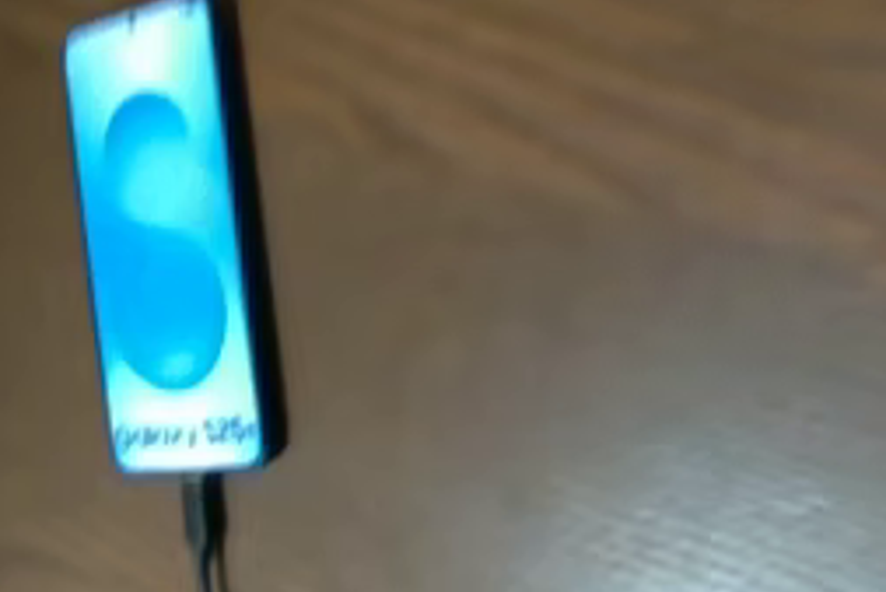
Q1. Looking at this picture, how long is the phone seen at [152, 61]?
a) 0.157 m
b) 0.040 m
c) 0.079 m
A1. a

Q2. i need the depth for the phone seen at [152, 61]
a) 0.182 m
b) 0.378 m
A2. b

